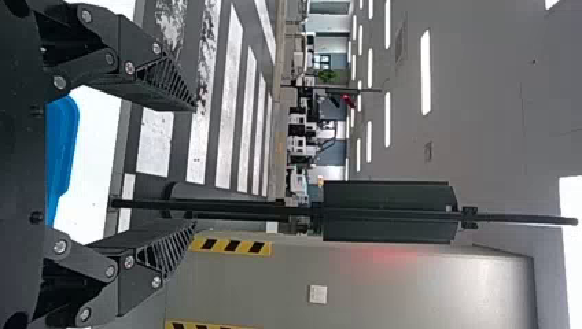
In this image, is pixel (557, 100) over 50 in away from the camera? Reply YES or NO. YES
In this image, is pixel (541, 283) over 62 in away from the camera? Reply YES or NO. YES
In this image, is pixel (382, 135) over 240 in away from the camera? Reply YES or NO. YES
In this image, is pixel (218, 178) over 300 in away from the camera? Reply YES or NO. NO
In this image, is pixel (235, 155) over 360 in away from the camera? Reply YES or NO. NO
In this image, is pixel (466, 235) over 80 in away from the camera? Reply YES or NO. YES
